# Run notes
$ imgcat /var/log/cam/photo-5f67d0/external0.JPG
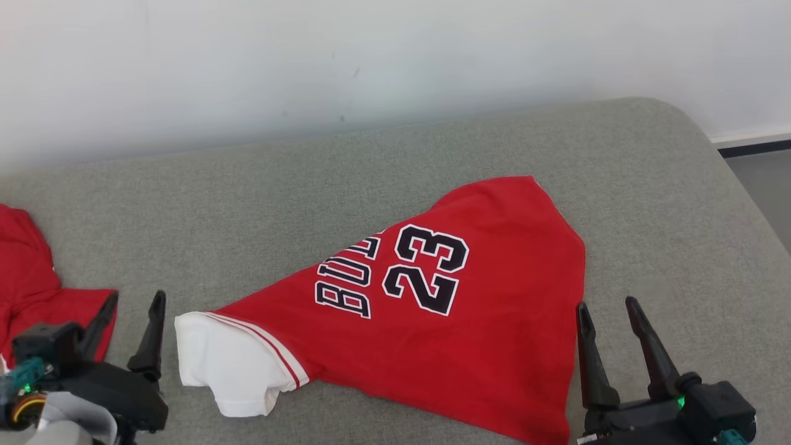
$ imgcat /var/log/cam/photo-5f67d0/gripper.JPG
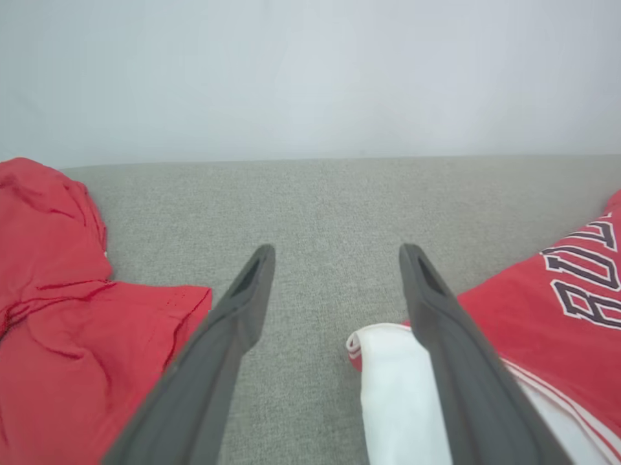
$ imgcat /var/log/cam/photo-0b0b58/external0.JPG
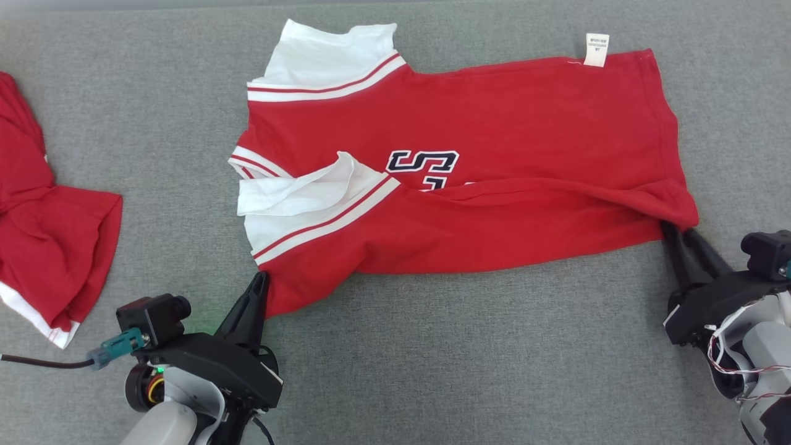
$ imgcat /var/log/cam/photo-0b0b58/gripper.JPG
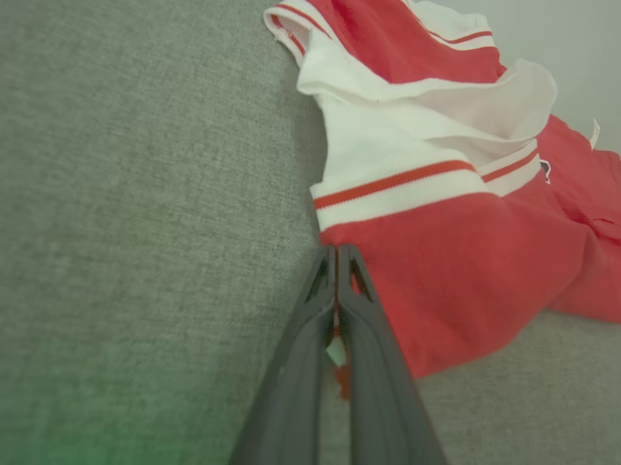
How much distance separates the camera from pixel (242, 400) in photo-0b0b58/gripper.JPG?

83 mm

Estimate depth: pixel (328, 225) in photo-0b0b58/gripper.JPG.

111 mm

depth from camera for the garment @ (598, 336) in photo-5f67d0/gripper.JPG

174 mm

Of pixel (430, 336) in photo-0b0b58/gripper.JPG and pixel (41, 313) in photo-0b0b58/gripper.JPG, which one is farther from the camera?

pixel (430, 336) in photo-0b0b58/gripper.JPG

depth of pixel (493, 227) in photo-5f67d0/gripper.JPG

277 mm

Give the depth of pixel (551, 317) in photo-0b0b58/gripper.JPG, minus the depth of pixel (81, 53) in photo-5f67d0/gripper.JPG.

-248 mm

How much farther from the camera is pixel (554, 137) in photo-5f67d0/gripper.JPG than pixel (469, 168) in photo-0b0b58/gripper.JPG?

452 mm

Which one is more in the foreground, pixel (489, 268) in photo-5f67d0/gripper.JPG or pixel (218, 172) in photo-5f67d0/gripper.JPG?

pixel (489, 268) in photo-5f67d0/gripper.JPG

